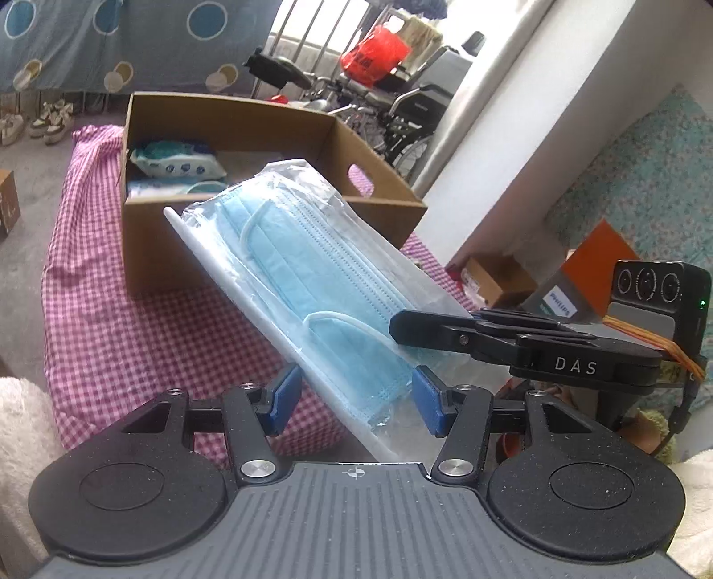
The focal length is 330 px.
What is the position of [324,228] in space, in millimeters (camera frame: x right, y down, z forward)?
(-17, -34, 172)

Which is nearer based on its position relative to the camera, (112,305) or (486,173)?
(112,305)

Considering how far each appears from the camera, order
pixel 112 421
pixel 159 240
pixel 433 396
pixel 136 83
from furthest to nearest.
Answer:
pixel 136 83 → pixel 159 240 → pixel 112 421 → pixel 433 396

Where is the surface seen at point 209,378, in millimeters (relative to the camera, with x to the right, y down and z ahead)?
(-128, 74, 262)

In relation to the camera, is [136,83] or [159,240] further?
[136,83]

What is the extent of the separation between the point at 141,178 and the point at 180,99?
129 mm

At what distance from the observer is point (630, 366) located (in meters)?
0.109

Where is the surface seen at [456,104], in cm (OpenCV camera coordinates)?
(38.4, -73.2, 110.9)

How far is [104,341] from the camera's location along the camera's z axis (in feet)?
0.754

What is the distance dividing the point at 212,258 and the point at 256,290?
3.2 centimetres

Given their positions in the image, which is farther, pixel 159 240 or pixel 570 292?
pixel 570 292

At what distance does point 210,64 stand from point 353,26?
82.4 cm

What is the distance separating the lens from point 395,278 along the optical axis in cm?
17.0

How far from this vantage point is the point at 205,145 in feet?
1.399

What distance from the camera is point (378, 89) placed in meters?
1.333

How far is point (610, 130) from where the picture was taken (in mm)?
965

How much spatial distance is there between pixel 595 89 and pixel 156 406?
126.2 cm

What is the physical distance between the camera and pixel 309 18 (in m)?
1.328

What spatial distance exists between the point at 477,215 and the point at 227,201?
1.063m

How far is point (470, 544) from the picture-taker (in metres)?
0.036

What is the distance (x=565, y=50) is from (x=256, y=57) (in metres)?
1.134

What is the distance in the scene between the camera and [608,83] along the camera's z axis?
2.333 feet

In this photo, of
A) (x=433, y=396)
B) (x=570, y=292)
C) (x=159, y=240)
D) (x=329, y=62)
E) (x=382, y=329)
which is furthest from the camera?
(x=329, y=62)
